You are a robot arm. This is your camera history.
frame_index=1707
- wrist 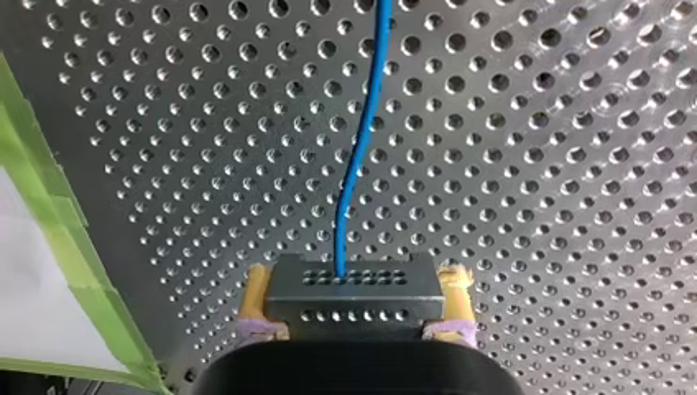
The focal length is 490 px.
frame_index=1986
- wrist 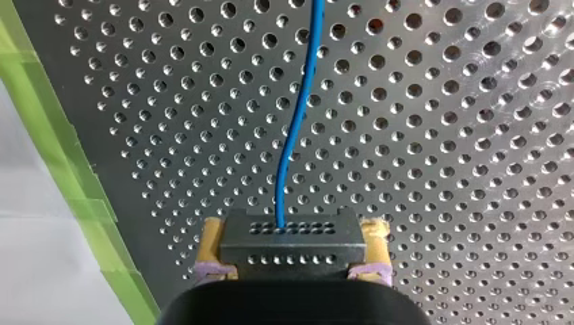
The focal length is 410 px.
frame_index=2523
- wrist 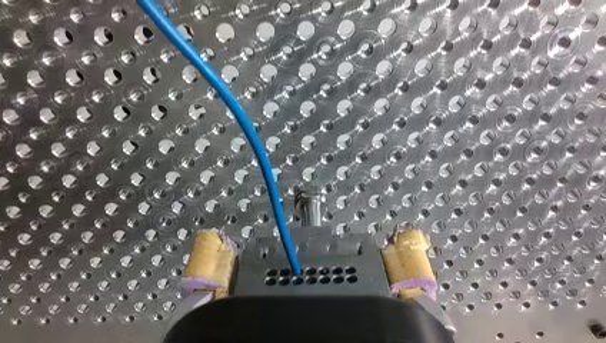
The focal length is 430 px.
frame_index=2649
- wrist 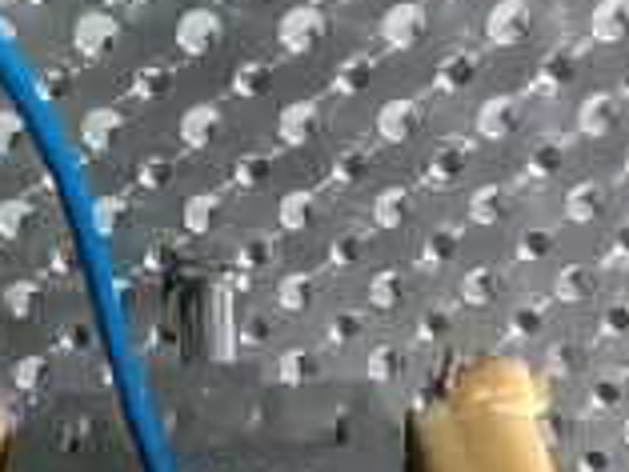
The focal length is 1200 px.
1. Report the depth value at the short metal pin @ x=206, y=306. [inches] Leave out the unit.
9.8
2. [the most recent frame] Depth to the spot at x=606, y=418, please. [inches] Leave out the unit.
11.3
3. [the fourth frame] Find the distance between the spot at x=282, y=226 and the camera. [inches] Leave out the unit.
10.0
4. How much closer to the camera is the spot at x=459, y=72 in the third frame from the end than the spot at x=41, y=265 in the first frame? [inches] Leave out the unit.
6.2
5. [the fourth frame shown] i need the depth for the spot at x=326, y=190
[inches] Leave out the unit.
9.9
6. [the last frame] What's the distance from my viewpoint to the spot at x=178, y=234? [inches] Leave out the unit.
10.0
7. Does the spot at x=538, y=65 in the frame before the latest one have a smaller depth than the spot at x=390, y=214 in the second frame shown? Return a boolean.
true
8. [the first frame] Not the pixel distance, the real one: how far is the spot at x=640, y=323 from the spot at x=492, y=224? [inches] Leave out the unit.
4.9
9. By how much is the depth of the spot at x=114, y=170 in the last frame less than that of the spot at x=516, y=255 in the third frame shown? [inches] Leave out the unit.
1.5
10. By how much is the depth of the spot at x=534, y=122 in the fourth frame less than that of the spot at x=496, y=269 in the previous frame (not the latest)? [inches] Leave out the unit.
1.6
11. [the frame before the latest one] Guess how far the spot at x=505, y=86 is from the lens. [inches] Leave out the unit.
9.0
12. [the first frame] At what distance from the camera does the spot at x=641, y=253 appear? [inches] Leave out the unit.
11.1
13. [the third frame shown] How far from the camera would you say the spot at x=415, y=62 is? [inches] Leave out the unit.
8.7
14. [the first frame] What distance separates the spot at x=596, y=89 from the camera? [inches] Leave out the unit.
9.0
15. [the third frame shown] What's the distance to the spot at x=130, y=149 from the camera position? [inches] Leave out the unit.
9.5
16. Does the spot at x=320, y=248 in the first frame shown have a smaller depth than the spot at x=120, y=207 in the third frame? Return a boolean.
false
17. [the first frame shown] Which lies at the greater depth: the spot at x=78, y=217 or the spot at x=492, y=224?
spot at x=78, y=217
